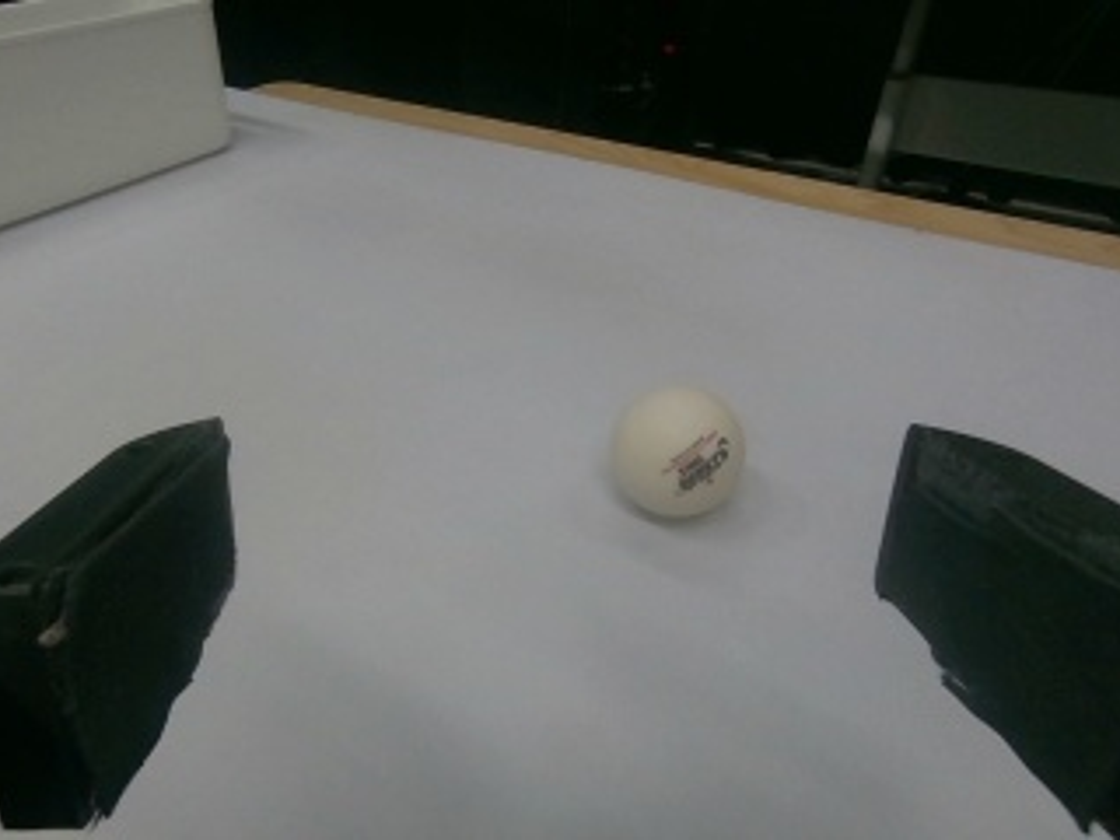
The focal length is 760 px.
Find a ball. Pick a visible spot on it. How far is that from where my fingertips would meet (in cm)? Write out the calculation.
Where the fingertips would meet: pixel (538, 463), depth ≈ 11.2 cm
Ball: pixel (680, 453), depth ≈ 21.6 cm
Ahead = object depth − fingertip depth = 21.6 − 11.2 = 10.4 cm
Right of the fingertips ≈ 4.9 cm
Down from the fingertips ≈ 0.3 cm
Straight-line distance = √(ahead² + right² + down²) = √(10.4² + 4.9² + 0.3²) = 11.5 cm
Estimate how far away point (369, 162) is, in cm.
50.1
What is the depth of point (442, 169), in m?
0.49
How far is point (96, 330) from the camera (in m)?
0.34
